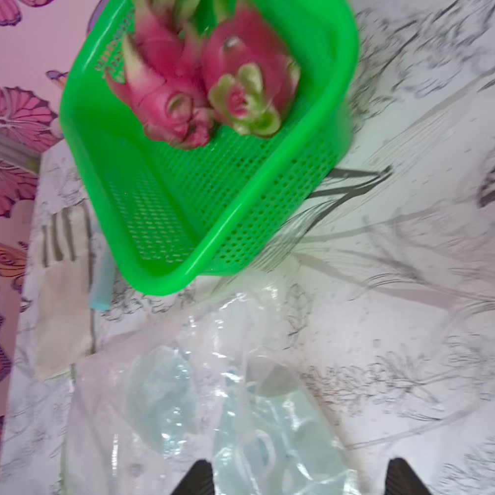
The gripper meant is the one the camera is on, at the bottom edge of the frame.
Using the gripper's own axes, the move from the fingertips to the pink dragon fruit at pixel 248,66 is 4.4 cm to the left, 12.0 cm up and 26.2 cm forward.
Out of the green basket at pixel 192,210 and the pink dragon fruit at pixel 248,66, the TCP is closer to the pink dragon fruit.
